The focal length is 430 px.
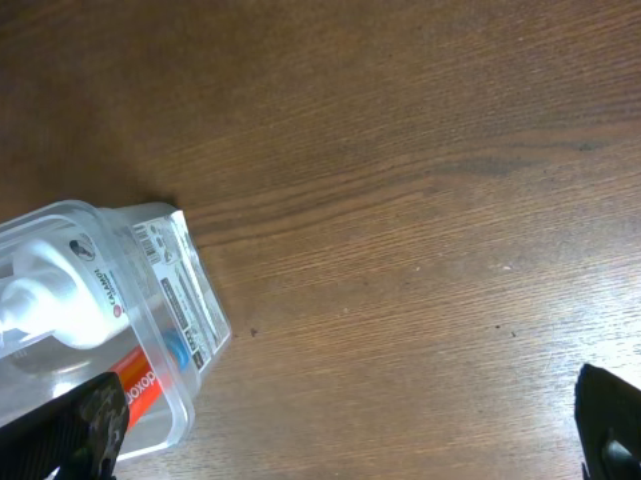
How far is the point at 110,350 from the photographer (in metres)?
0.329

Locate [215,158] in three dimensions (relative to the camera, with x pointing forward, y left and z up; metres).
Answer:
(0.286, 0.068, 0.054)

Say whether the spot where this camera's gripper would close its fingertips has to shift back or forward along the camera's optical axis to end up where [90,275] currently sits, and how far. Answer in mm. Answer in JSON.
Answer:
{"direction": "forward", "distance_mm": 116}

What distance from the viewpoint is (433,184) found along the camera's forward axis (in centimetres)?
26.8

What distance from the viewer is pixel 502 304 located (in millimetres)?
276

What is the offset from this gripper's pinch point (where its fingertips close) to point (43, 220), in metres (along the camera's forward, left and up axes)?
(0.107, 0.130, 0.043)

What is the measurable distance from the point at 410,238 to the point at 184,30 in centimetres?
19.4

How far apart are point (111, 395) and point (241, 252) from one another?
21.5 centimetres

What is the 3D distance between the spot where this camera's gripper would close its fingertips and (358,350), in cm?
21.0

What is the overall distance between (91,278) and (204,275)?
86 mm

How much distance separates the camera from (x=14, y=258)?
213 mm

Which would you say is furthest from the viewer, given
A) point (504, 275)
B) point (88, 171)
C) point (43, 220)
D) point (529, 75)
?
point (88, 171)

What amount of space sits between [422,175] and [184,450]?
275 millimetres

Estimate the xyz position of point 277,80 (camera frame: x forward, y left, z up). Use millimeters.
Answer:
(270, 27, 99)

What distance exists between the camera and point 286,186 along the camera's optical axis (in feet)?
0.928

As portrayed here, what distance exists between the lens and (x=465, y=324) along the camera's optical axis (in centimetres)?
28.3

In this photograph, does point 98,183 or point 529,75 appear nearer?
point 529,75

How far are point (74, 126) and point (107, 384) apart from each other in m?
0.268

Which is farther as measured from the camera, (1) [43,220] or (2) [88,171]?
(2) [88,171]

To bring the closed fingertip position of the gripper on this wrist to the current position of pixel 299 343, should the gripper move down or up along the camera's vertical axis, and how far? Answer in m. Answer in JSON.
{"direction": "down", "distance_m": 0.038}

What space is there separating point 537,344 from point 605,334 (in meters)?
0.042

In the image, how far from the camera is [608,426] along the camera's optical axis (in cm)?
7.6

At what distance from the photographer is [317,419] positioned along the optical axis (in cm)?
31.5

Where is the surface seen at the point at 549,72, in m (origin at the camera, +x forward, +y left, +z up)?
(0.245, -0.133, 0.097)

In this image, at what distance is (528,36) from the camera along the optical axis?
9.55 inches

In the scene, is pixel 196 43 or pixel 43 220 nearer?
pixel 43 220

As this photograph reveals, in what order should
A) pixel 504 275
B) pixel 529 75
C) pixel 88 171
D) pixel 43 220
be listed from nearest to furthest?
pixel 43 220
pixel 529 75
pixel 504 275
pixel 88 171
